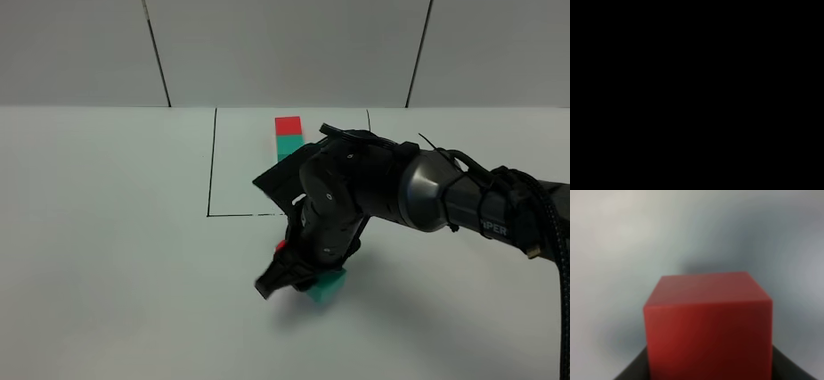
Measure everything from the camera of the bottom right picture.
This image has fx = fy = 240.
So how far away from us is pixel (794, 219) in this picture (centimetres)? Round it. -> 17 cm
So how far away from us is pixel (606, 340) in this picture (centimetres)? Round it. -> 18 cm
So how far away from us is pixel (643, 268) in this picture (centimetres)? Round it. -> 16 cm
